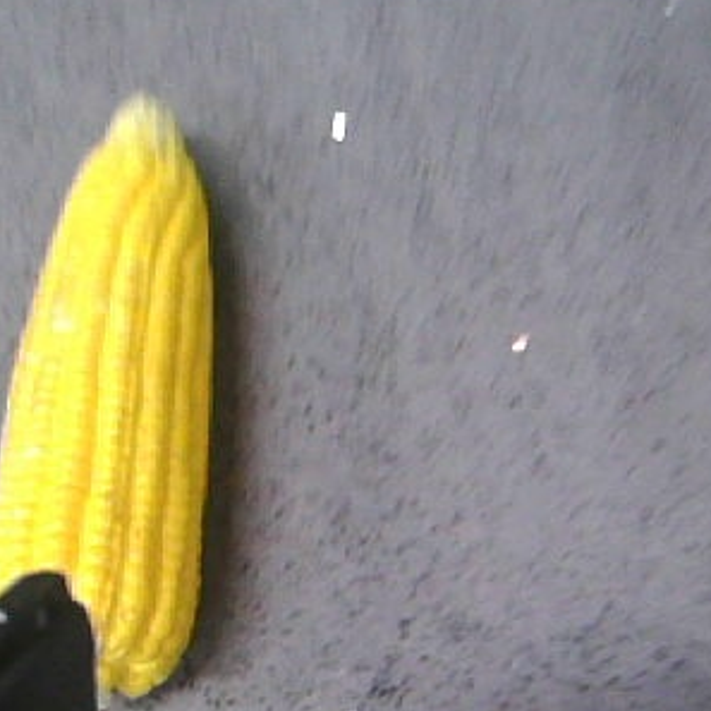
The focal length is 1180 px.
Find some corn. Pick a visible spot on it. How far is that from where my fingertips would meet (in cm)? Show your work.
Where the fingertips would meet: at (439, 647), depth: about 11.7 cm
Corn: at (106, 434), depth: about 27.9 cm
Forward = object depth - fingertip depth = 27.9 - 11.7 = 16.2 cm
Right of the fingertips: about -7.4 cm
Down from the fingertips: about -0.6 cm
Distance = sqrt(forward^2 + right^2 + down^2) = sqrt(16.2^2 + (-7.4)^2 + (-0.6)^2) = 17.8 cm
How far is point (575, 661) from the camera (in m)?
0.280
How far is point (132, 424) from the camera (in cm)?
28.4
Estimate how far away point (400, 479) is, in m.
0.312
